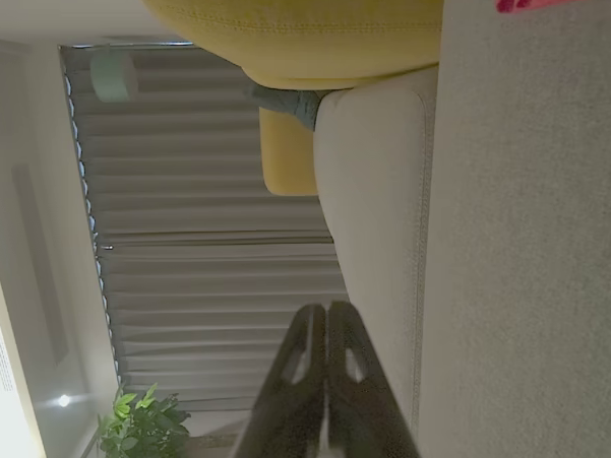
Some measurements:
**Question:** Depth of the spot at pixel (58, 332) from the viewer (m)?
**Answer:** 3.95 meters.

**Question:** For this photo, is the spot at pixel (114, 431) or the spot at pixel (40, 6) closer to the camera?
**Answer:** The spot at pixel (40, 6).

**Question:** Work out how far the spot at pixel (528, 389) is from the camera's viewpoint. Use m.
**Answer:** 0.23 meters.

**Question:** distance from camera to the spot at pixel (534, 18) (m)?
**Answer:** 0.23 meters.

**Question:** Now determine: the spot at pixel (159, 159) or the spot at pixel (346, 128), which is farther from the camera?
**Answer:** The spot at pixel (159, 159).

